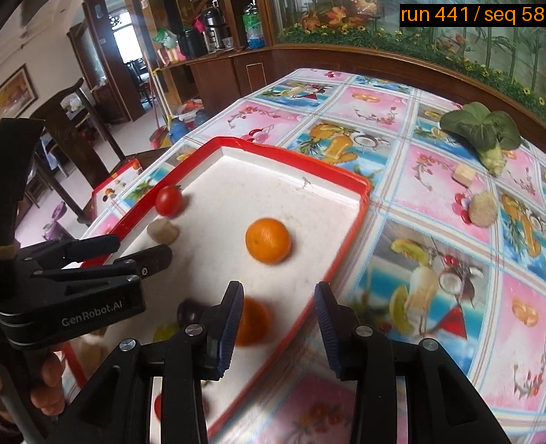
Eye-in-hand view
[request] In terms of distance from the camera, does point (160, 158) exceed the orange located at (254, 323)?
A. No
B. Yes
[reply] B.
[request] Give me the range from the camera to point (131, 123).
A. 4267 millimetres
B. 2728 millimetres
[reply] B.
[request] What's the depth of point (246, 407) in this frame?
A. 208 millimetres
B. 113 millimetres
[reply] B.
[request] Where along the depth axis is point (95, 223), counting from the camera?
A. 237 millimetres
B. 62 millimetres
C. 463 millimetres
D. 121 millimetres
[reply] A.
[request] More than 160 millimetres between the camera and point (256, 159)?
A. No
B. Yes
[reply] B.
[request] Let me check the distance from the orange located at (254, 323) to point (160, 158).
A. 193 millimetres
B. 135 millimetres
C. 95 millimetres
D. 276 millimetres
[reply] D.
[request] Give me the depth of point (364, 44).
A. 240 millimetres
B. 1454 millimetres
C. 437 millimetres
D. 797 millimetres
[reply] D.
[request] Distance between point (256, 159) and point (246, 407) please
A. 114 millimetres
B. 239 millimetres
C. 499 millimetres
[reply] B.
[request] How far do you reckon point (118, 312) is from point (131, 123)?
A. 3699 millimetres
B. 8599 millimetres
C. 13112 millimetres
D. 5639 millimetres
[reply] A.
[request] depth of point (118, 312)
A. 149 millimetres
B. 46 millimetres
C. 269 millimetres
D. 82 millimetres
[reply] D.
